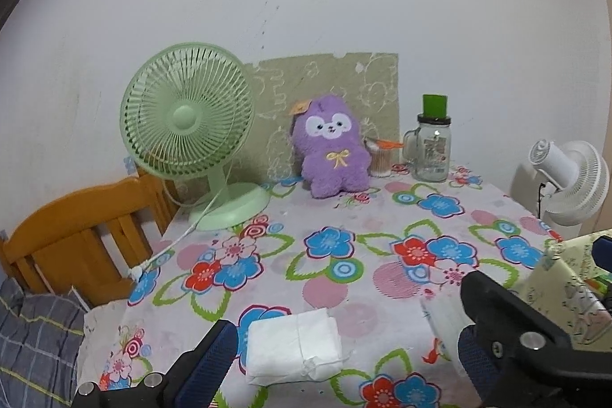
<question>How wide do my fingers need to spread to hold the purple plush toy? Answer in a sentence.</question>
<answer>The breadth of the purple plush toy is about 11.9 cm.</answer>
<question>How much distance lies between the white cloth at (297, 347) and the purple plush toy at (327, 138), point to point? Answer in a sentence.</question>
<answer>Measured in 3D, the distance from the white cloth at (297, 347) to the purple plush toy at (327, 138) is 39.8 cm.</answer>
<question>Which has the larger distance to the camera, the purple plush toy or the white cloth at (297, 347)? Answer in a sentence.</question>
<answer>Of the purple plush toy and the white cloth at (297, 347), the one farther from the camera is the purple plush toy.</answer>
